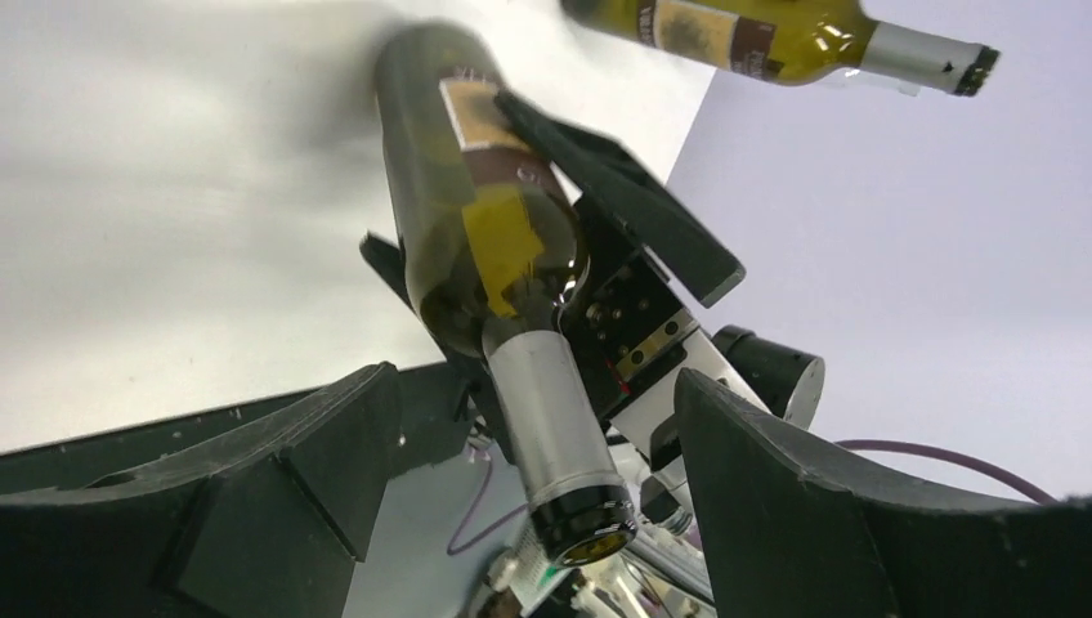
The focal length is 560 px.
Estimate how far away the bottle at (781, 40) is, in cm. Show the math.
True span ~ 26.5 cm
Opposite edges: (593, 29), (998, 53)
Apparent span = sqrt((998 - 593)**2 + (53 - 29)**2) = 406 px
Distance = focal length * true span / apparent span = 560 * 26.5 / 406 = 36.6 cm
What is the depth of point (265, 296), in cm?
33.2
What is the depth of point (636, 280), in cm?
26.7
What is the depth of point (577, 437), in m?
0.164
